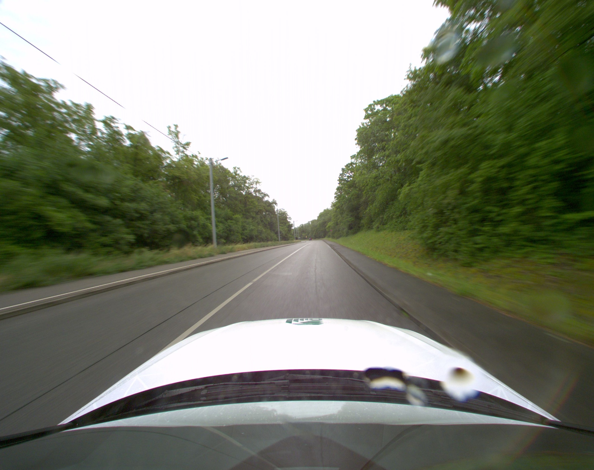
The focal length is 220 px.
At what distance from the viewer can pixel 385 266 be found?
29.3ft

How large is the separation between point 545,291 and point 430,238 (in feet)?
18.7

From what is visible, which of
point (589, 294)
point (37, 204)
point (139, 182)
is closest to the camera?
point (589, 294)

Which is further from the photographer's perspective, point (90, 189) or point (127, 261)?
point (90, 189)

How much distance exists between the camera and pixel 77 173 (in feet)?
37.6

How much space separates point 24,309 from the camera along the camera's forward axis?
14.9ft

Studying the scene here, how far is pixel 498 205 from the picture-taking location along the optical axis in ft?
25.1

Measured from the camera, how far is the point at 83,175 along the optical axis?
11805mm

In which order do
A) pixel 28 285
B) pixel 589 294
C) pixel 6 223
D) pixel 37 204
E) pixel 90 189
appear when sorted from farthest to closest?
1. pixel 90 189
2. pixel 37 204
3. pixel 6 223
4. pixel 28 285
5. pixel 589 294

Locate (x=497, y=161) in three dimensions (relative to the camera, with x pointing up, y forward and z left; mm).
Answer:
(2287, 7124, -6297)

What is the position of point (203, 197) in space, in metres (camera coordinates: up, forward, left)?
(4.73, 29.49, 12.99)

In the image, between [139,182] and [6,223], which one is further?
[139,182]

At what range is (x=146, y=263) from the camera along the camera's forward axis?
10885 millimetres

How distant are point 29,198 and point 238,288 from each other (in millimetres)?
9368

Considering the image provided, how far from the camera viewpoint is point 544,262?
5805mm

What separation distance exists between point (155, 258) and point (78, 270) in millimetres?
3522

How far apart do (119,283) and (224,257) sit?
847 cm

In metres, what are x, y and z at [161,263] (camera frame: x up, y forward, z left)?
(-1.61, 12.12, 7.60)

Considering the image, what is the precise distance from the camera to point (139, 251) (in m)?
13.3

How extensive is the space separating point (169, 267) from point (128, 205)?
4820 mm

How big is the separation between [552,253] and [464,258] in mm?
2217

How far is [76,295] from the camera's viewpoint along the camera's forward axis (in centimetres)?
561

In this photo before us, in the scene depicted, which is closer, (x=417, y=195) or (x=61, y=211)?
(x=61, y=211)
